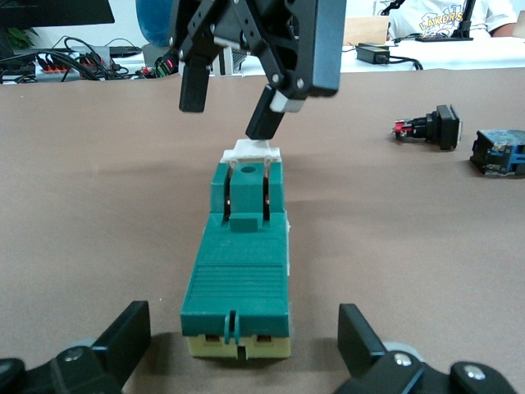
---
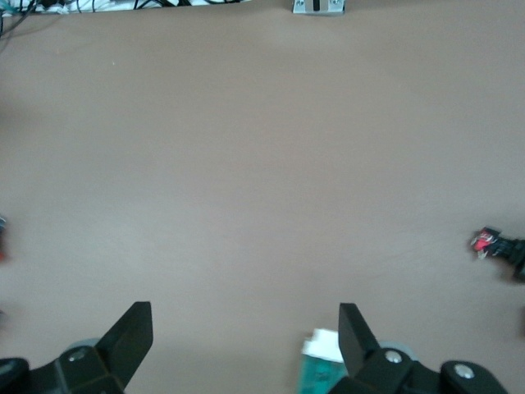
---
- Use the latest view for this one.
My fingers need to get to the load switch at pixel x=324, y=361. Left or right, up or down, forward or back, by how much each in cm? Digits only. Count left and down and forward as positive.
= (-6.9, 11.2, 14.3)
